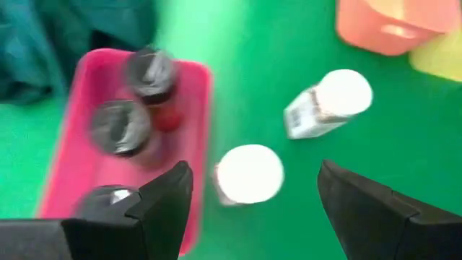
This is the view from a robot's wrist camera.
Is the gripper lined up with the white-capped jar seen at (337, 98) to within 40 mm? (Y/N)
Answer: N.
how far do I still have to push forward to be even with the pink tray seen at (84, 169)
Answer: Approx. 11.3 cm.
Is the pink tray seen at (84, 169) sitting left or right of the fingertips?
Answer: Left.
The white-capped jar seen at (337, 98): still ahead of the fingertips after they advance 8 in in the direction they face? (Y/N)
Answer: N.
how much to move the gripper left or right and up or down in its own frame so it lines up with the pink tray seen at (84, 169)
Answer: Left by 16.3 cm, down by 6.1 cm.
